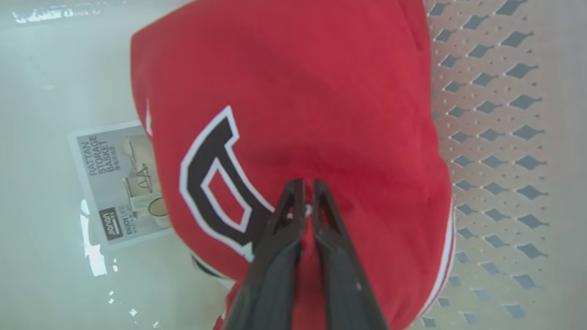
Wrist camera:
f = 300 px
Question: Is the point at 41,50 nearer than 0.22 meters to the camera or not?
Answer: yes

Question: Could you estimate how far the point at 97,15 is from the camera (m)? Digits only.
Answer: 0.154

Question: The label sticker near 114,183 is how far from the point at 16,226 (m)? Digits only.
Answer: 0.049

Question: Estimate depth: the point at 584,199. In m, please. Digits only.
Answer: 0.097

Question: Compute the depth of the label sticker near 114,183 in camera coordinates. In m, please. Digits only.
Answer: 0.161

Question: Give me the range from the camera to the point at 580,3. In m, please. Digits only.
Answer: 0.091

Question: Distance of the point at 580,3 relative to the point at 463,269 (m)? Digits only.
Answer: 0.112

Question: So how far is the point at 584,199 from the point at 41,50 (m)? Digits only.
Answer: 0.240

